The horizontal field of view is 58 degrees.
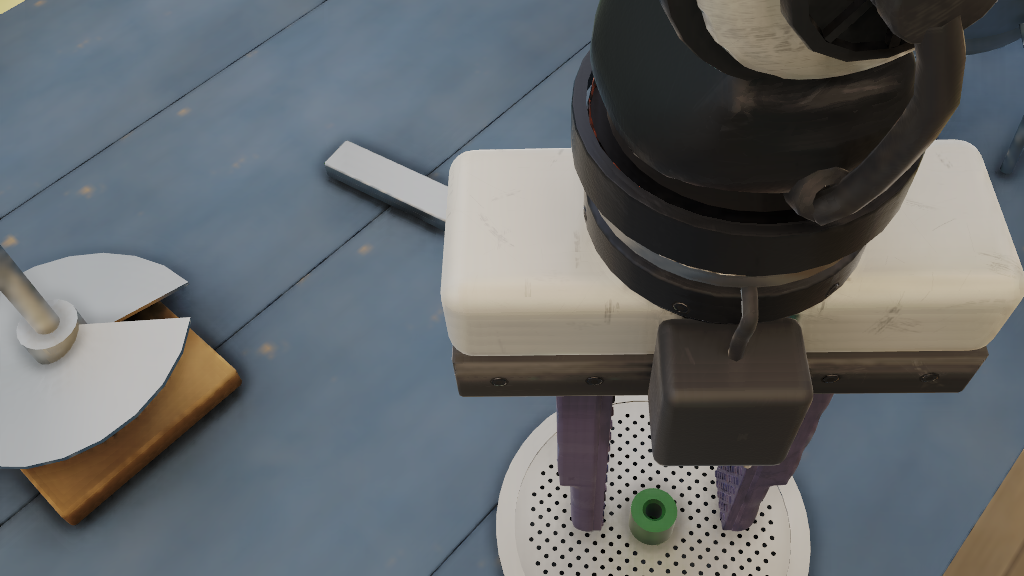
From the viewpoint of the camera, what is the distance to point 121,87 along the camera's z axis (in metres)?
0.536

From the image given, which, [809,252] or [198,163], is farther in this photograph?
[198,163]

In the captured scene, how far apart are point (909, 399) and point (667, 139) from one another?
294 millimetres

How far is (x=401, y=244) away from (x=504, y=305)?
263 mm

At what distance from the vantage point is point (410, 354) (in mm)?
426

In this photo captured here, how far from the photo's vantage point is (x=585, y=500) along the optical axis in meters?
0.328

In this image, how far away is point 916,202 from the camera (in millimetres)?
212

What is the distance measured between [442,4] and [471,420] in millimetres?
283

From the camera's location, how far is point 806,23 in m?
0.123

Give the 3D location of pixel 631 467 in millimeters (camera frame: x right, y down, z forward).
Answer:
(50, 75, 388)

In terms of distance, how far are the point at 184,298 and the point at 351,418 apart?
0.360 ft

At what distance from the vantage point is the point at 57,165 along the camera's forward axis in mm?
502

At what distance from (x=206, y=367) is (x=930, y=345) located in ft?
1.002

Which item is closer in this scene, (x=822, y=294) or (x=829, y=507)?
(x=822, y=294)

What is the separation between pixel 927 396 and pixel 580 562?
0.556 feet

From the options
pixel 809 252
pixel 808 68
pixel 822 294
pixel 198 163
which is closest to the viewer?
pixel 808 68

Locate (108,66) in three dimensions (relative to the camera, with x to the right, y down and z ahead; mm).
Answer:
(-237, -130, 546)

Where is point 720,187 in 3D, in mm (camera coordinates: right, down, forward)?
(36, -18, 162)

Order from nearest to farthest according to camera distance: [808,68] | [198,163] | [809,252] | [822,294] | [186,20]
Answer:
[808,68] → [809,252] → [822,294] → [198,163] → [186,20]

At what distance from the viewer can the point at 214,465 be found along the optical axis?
1.306 feet

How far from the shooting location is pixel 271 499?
15.29 inches

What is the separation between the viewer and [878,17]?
128 millimetres

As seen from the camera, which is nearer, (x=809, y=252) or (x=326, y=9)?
(x=809, y=252)
